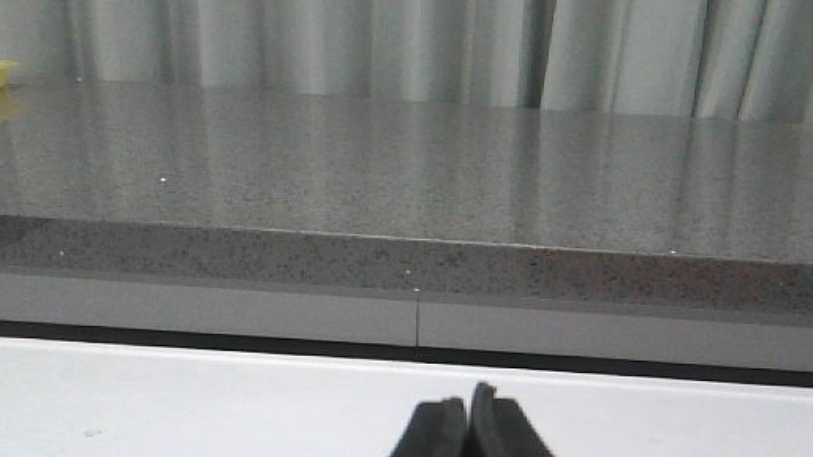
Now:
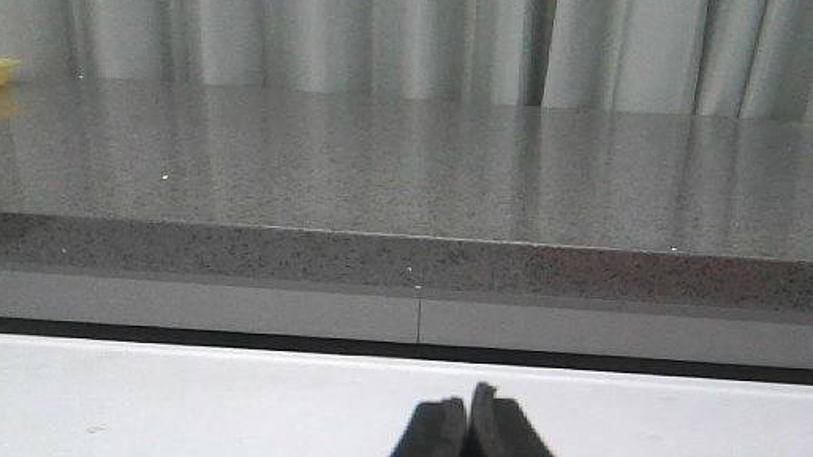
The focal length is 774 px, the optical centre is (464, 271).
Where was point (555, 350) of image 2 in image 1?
[555, 353]
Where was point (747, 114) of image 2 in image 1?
[746, 116]
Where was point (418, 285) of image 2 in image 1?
[417, 288]
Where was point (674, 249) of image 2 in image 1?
[673, 251]
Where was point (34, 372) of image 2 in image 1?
[31, 375]
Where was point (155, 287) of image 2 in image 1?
[153, 289]
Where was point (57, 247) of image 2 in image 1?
[55, 250]
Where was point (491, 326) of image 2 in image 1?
[490, 329]
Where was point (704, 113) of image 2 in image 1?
[703, 115]
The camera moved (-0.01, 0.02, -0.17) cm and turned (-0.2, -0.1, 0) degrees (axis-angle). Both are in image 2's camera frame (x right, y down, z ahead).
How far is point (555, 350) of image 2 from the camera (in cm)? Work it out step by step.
Match in image 1: (555, 353)
Lens distortion: small
With the camera's turn undone = (555, 353) rotated by (0.2, 0.1, 0) degrees = (556, 350)
Disparity in x = 556 - 555 = 1 px, too small to triangulate
Depth ~ 58.0 cm
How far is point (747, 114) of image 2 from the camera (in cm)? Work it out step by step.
Match in image 1: (746, 116)
Lens distortion: small
With the camera's turn undone = (746, 116) rotated by (0.2, 0.1, 0) degrees = (748, 113)
Disparity in x = 748 - 747 = 1 px, too small to triangulate
Depth ~ 112.9 cm
